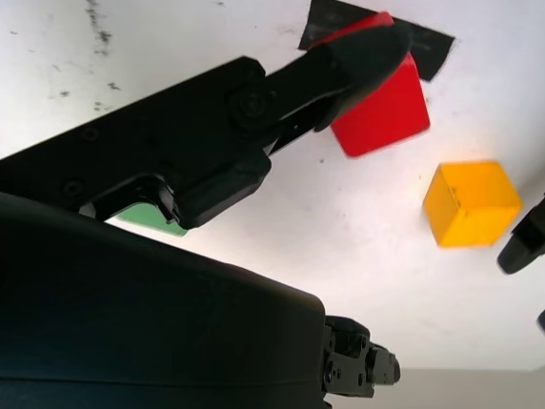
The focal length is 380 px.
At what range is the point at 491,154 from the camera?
0.920ft

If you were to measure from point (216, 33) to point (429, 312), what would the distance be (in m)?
0.47

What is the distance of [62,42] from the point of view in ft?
0.68

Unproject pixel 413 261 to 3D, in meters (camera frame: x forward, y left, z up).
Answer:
(0.405, -0.155, -0.063)

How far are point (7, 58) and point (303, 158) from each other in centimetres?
18.7

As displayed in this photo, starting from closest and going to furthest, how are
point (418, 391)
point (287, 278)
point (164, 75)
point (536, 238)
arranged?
point (164, 75) → point (536, 238) → point (287, 278) → point (418, 391)

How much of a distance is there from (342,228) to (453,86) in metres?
0.16

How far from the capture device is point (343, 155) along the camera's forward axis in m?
0.28

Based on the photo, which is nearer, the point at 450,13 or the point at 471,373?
the point at 450,13

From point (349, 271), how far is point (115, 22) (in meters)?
0.32

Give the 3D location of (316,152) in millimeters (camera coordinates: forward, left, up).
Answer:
(274, -33, 38)

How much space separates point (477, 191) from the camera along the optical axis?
0.859ft

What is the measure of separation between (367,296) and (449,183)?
0.24 m

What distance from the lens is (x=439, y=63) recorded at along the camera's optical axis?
220mm

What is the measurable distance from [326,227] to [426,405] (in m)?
0.70

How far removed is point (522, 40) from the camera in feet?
0.69

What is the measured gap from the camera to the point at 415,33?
0.21 metres

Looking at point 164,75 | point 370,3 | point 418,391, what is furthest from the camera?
point 418,391

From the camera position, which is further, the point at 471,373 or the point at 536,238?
the point at 471,373

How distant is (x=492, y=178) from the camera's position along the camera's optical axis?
0.27 meters

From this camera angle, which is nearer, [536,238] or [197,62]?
[197,62]

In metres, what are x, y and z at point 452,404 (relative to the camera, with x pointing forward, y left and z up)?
(0.819, -0.408, -0.455)

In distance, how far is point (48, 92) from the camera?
230 millimetres
